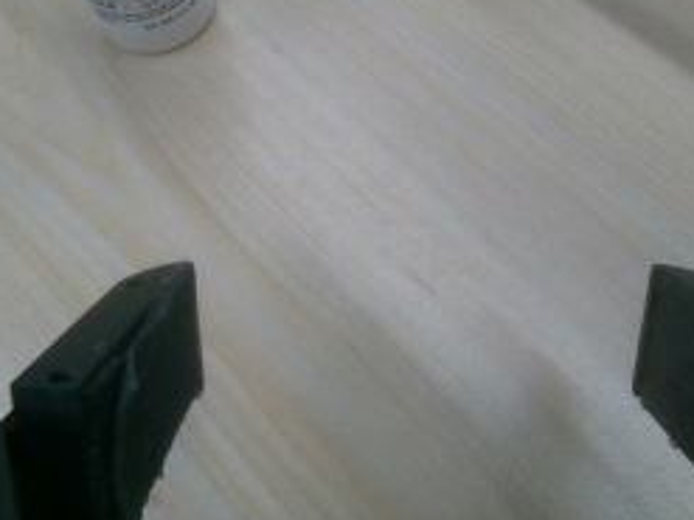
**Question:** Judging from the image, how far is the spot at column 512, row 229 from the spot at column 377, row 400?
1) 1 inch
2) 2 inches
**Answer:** 2) 2 inches

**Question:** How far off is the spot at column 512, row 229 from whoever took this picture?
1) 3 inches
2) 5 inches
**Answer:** 2) 5 inches

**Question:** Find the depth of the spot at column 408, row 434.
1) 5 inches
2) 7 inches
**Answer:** 1) 5 inches

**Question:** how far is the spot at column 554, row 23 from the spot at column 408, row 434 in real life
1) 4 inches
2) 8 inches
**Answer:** 1) 4 inches

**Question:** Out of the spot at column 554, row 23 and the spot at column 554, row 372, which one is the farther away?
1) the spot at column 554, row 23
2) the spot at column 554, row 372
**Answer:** 1) the spot at column 554, row 23

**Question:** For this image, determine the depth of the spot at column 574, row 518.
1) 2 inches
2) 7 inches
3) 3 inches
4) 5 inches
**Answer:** 4) 5 inches

